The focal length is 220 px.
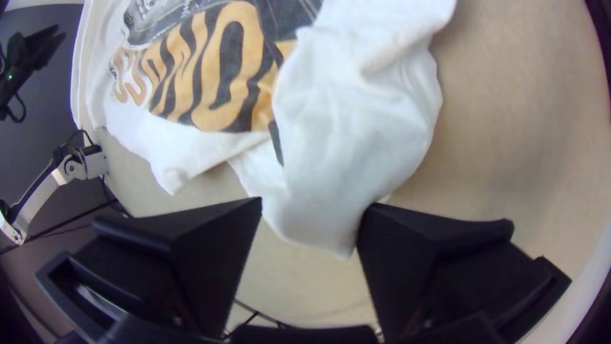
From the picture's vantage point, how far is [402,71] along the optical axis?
8.9cm

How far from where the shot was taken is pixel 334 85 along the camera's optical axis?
0.308ft

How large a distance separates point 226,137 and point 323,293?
17.9 cm

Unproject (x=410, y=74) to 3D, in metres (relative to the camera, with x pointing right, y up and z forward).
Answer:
(0.048, 0.033, 0.090)

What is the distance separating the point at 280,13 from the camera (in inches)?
4.87

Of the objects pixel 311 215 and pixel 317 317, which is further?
pixel 317 317

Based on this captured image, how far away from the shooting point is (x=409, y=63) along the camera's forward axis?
0.295 feet

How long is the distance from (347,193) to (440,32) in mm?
117

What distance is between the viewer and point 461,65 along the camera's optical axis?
0.350ft

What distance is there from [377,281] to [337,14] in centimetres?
12.3

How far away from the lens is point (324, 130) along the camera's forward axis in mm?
94

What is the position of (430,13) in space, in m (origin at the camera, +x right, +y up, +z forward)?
(0.062, 0.066, 0.081)

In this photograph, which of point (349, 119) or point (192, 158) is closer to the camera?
point (349, 119)

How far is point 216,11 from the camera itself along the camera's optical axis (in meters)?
0.140

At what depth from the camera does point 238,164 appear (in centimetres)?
15.8

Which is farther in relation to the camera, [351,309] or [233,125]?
[351,309]

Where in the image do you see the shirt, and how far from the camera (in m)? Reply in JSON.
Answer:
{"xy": [356, 128], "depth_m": 0.090}
